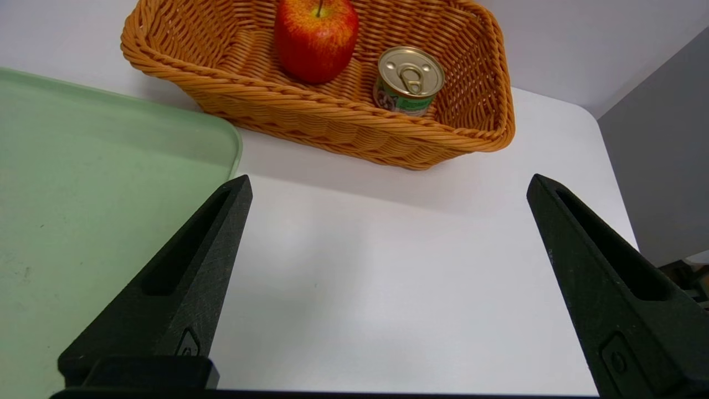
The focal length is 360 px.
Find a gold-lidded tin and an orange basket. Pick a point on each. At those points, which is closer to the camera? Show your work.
Gold-lidded tin: at (412, 75), depth ≈ 34.9 cm
Orange basket: at (195, 42), depth ≈ 31.3 cm
Depths: 31.3 < 34.9
Answer: orange basket
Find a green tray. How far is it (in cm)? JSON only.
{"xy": [117, 161], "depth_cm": 28.6}
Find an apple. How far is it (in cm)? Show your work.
Location: (316, 26)
Opposite edges: (275, 41), (355, 41)
Size in pixels = 355 - 275 = 80 px
Actual size ≈ 7.3 cm
Depth = focal length · actual size / size in pixels = 360 · 7.3 / 80 = 32.9 cm
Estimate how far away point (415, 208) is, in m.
0.331
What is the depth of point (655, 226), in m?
0.695
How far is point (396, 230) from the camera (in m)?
0.314
